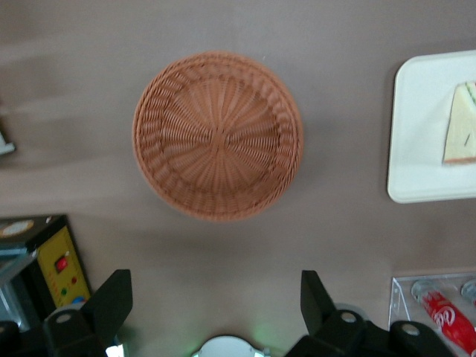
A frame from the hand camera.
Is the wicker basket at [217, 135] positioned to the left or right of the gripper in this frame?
Left, as far as I can tell.
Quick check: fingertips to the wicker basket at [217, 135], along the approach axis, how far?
38.7 centimetres or so.
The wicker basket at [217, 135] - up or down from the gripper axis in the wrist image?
Up, in the image.
